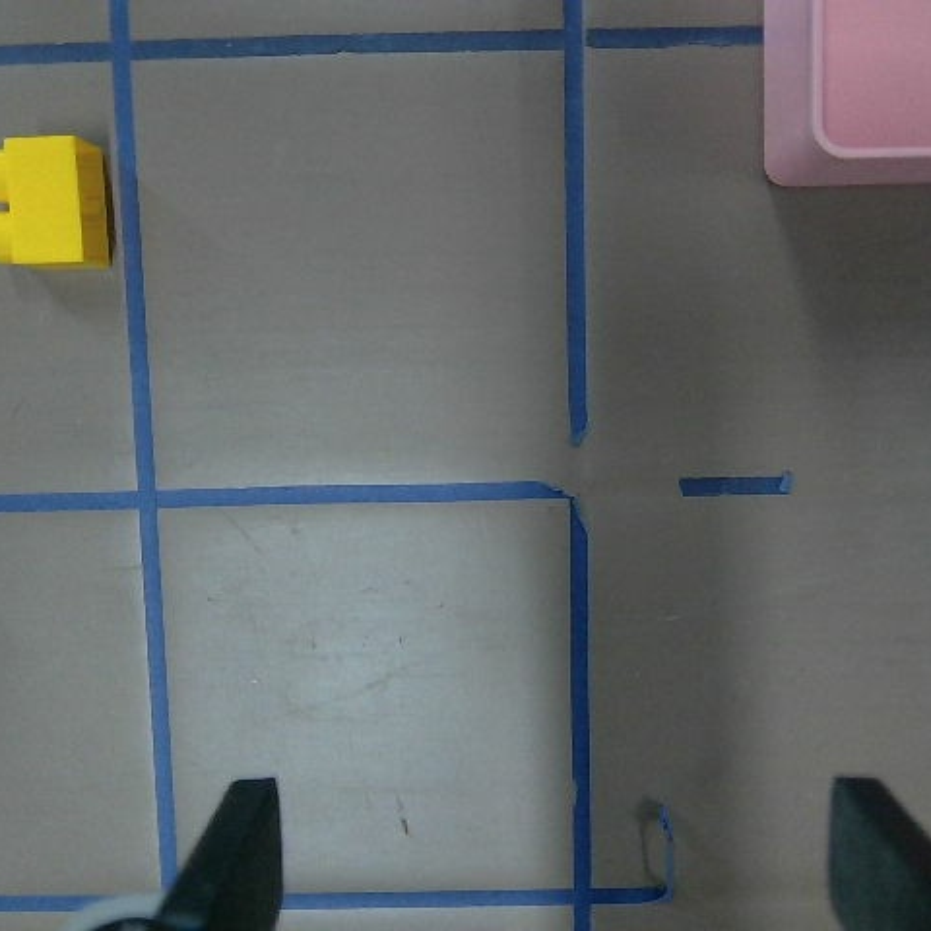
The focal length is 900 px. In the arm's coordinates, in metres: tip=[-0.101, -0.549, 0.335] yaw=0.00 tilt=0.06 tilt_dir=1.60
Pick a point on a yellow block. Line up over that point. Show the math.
Yellow block: at (47, 200)
Spot straight below the gripper: (521, 537)
Gap right in the image: about -0.237 m
Gap up in the image: about 0.183 m
Image right, in the arm's axes = (cos(yaw), sin(yaw)) = (cos(0.00), sin(0.00)) = (1.000, 0.000)
Image up, in the arm's axes = (-sin(yaw), cos(yaw)) = (0.000, 1.000)
Move = gap right * image right + gap up * image up = -0.237 * (1.000, 0.000) + 0.183 * (0.000, 1.000) = (-0.237, 0.183) m
Target = tip + move = (-0.101, -0.549) + (-0.237, 0.183) = (-0.338, -0.366) m
Distance to move = sqrt((-0.237)^2 + 0.183^2) = 0.299 m
Lined up already (within 0.02 m)? 0.299 >= 0.02, so no
